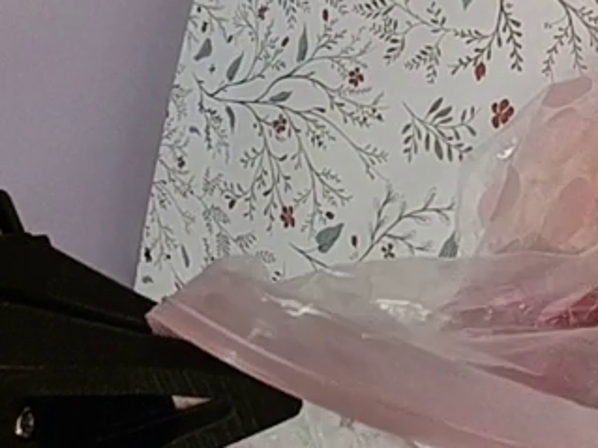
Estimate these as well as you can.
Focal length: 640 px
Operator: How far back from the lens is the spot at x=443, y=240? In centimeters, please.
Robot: I'd say 39.4cm.
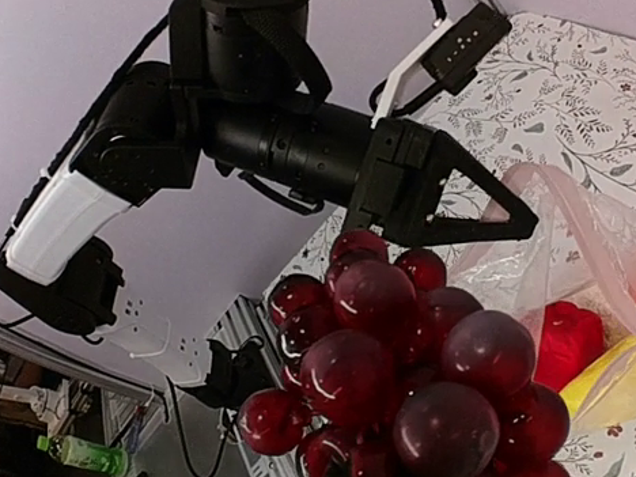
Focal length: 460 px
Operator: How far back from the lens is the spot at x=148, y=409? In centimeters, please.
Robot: I'd say 94.0cm.
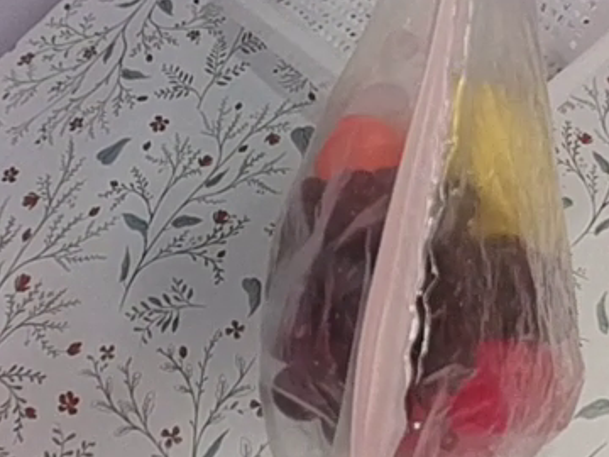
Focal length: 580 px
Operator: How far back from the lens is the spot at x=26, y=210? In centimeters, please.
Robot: I'd say 44.2cm.
